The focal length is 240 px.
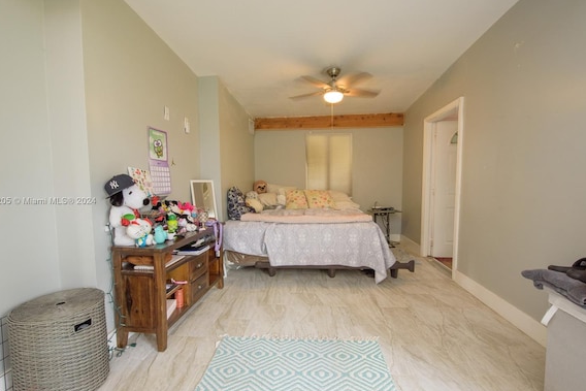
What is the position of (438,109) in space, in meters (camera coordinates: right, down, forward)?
(1.85, -1.08, 3.11)

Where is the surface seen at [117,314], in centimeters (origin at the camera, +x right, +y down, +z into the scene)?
(-118, 80, 162)

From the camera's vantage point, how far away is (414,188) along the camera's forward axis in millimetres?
4090

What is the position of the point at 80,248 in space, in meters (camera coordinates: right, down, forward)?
(-1.31, 0.33, 1.50)

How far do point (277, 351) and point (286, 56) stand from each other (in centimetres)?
264

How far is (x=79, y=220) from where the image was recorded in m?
1.50

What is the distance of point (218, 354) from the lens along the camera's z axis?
156 centimetres

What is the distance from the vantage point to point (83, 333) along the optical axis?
1.21 meters

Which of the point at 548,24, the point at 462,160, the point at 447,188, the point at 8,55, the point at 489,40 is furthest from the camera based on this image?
the point at 447,188

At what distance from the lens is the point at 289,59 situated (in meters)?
2.59

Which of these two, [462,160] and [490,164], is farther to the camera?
[462,160]

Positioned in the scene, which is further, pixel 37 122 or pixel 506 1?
pixel 506 1

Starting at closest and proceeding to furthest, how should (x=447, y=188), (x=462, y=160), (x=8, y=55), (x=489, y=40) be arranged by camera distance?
1. (x=8, y=55)
2. (x=489, y=40)
3. (x=462, y=160)
4. (x=447, y=188)

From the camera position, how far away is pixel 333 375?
1385mm

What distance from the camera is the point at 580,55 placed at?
141 cm

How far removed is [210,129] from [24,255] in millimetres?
2063

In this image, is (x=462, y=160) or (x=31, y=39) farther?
(x=462, y=160)

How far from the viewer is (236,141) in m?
3.84

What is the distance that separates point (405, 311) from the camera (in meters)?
2.10

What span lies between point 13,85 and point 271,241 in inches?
87.2

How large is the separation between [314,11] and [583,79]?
1739 mm

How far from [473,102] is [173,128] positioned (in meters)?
2.95

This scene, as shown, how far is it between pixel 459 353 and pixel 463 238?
1.33 m
